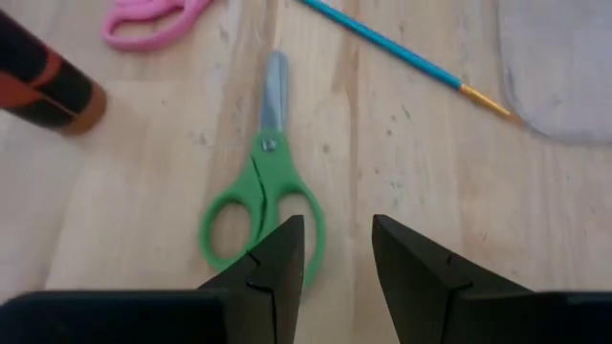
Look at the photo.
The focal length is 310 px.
- If the camera image is displayed rotated a half-turn, which side, right or left, would the green scissors @ (262, 199) be on relative to the brush @ (404, 55)?
- Right
- If the brush @ (404, 55) is handed over to where the green scissors @ (262, 199) sits, which way does it travel in the image, left or right?
- Left
